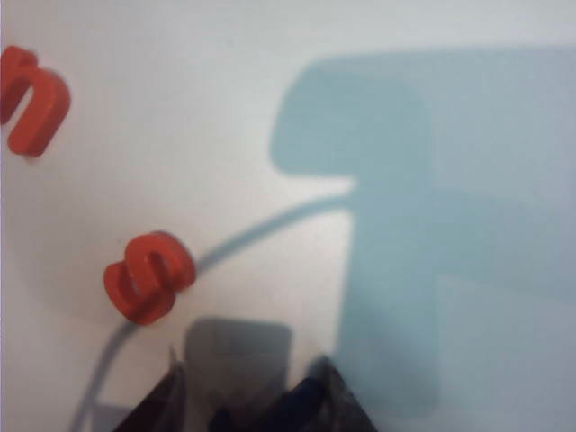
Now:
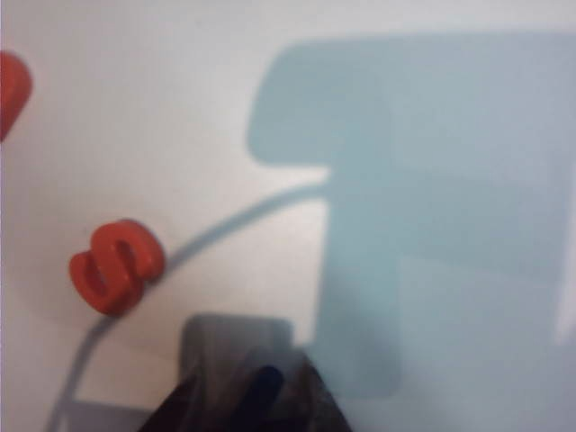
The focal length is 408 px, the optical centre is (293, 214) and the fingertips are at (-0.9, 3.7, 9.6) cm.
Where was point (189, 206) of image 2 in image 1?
[218, 218]
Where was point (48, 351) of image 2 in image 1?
[75, 354]
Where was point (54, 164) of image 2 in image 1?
[91, 176]
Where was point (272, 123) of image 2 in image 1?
[296, 136]
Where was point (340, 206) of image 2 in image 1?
[365, 218]
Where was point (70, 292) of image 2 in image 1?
[103, 300]
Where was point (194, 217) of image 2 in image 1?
[221, 226]
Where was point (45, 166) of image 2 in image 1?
[83, 178]
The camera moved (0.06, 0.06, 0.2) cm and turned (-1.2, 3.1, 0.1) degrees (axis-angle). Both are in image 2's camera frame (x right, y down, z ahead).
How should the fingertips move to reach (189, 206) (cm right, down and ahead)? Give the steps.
Same point in image 1: (218, 218)
Lens distortion: small
Corrected for the turn = (218, 218) rotated by (1.2, -3.1, -0.1) degrees = (195, 210)
Parallax in x = 195 − 189 = 6 px, too small to triangulate
Depth ≈ 10.4 cm
Right of the camera = (x − centre x) × depth ÷ focal length = (189 − 293) × 10.4 ÷ 408 = -2.7 cm
Down from the camera = (y − centre y) × depth ÷ focal length = (206 − 214) × 10.4 ÷ 408 = -0.2 cm
From the fingertips = (right, down, depth) − fingertips = (-2.7, -0.2, 10.4) − (-0.9, 3.7, 9.6) = (-1.8, -3.9, 0.8) cm
Between the fingers? no
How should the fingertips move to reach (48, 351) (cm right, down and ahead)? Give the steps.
Same point in image 1: (75, 354)
Lens distortion: small
Corrected for the turn = (75, 354) rotated by (1.2, -3.1, -0.1) degrees = (48, 349)
Parallax in y = 349 − 351 = -2 px, too small to triangulate
Depth ≈ 11.7 cm
Right of the camera = (x − centre x) × depth ÷ focal length = (48 − 293) × 11.7 ÷ 408 = -7.0 cm
Down from the camera = (y − centre y) × depth ÷ focal length = (351 − 214) × 11.7 ÷ 408 = 3.9 cm
From the fingertips = (right, down, depth) − fingertips = (-7.0, 3.9, 11.7) − (-0.9, 3.7, 9.6) = (-6.1, 0.2, 2.1) cm
Between the fingers? no
